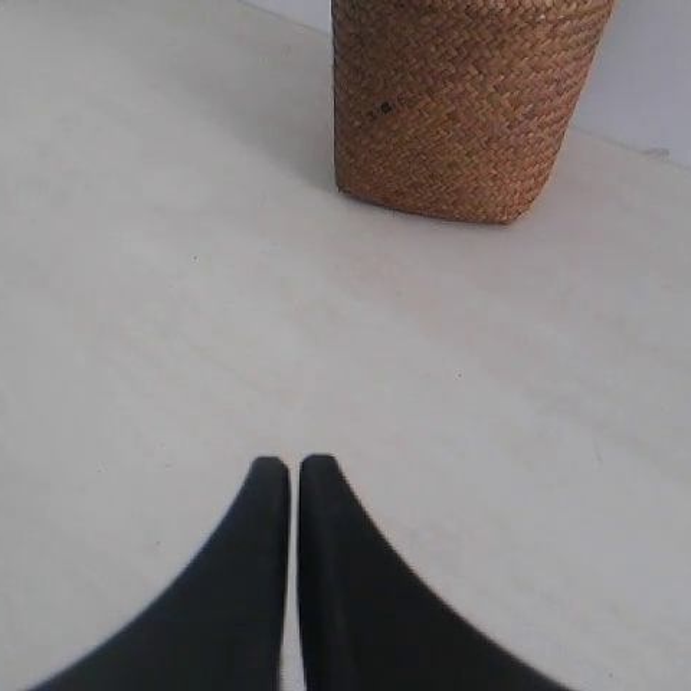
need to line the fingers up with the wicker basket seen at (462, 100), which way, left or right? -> Right, as far as I can tell.
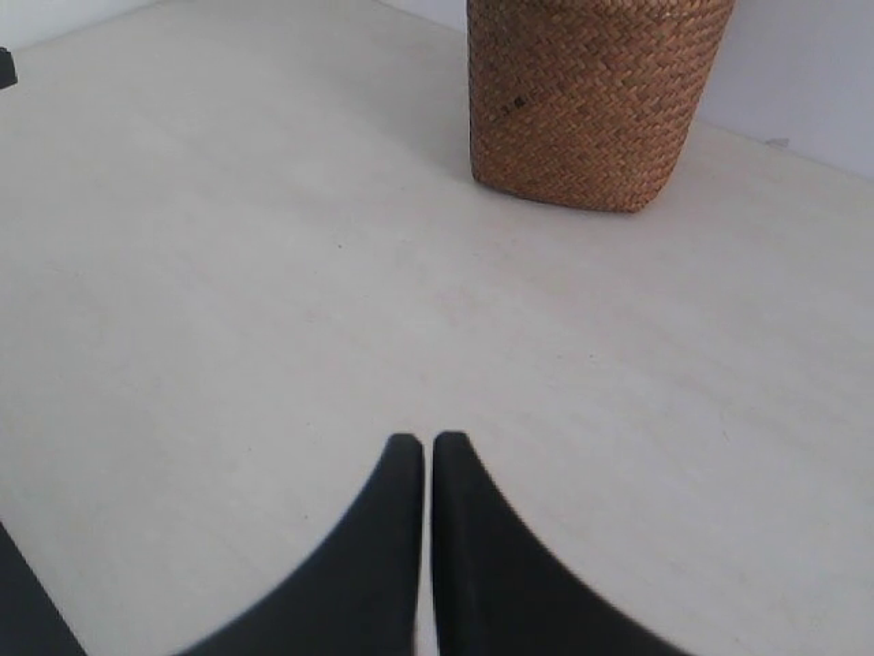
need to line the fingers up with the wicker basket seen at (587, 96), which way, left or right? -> Right, as far as I can tell.
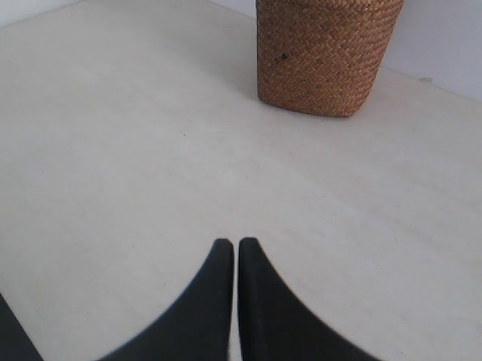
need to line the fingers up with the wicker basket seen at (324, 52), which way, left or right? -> Right, as far as I can tell.
